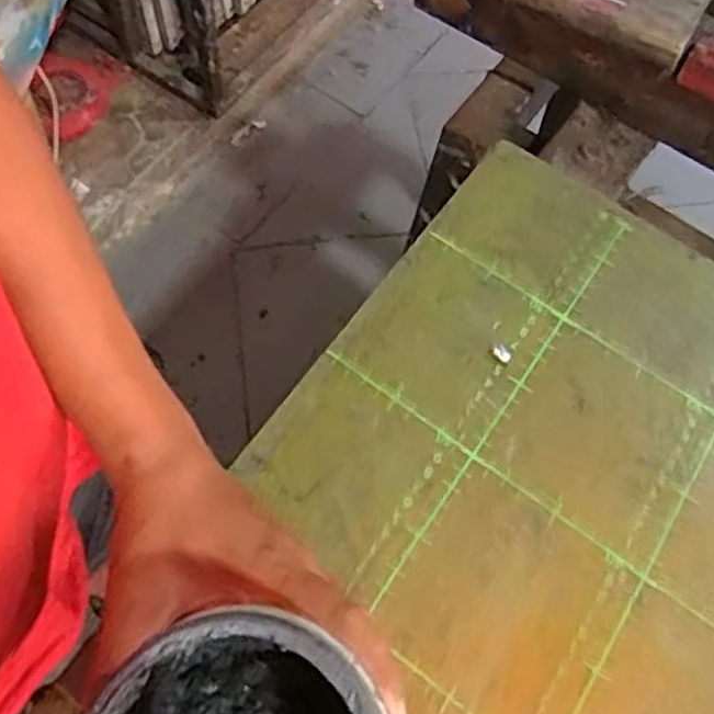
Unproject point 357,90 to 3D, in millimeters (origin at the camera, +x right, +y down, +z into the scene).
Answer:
(1, -577, 1684)

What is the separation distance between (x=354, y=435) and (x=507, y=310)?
0.384ft

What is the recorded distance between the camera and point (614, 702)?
0.41 meters

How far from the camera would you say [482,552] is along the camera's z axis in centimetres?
43.2

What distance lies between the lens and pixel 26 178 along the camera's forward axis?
36.2cm

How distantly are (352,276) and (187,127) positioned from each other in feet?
1.60

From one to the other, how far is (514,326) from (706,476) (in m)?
0.13

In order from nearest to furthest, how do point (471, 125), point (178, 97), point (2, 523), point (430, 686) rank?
point (2, 523) → point (430, 686) → point (471, 125) → point (178, 97)

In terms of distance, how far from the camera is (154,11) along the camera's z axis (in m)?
1.43

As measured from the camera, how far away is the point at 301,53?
5.657 ft

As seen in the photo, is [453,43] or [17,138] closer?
[17,138]

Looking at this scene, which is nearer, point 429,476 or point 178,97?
point 429,476

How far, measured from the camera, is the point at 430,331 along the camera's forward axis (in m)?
0.47

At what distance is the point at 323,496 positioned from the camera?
0.43m

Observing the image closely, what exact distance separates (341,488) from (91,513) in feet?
0.87

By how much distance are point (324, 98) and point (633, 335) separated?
4.405 feet

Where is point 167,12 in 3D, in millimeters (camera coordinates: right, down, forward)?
(-357, -648, 1446)

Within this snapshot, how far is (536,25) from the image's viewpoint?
51.7 cm

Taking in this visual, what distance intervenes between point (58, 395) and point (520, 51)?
39.2 cm

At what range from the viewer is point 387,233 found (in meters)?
1.50

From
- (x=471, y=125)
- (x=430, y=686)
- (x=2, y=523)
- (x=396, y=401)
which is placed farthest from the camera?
(x=471, y=125)

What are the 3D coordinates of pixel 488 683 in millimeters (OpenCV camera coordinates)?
(62, 150, 409)

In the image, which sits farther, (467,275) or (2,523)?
(467,275)
